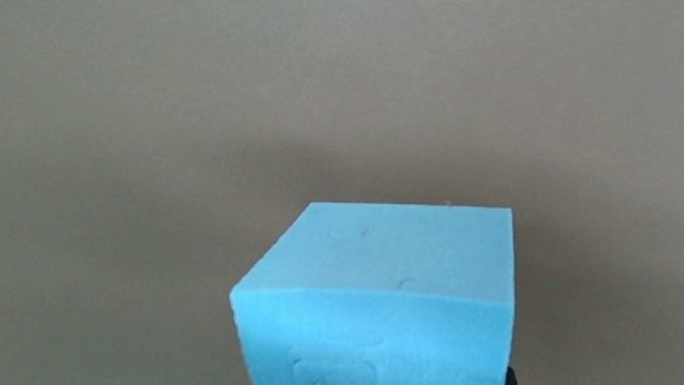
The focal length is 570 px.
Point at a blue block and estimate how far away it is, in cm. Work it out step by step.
Position in the image: (374, 314)
Endpoints: (244, 355), (505, 367)
Size in the image = √((505 − 244)² + (367 − 355)²) = 261 px
Actual size ≈ 6.0 cm
Depth = focal length × actual size ÷ size in the image = 570 × 6.0 ÷ 261 = 13.1 cm
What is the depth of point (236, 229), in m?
0.254
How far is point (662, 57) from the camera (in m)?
0.235
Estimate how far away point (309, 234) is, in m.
0.151
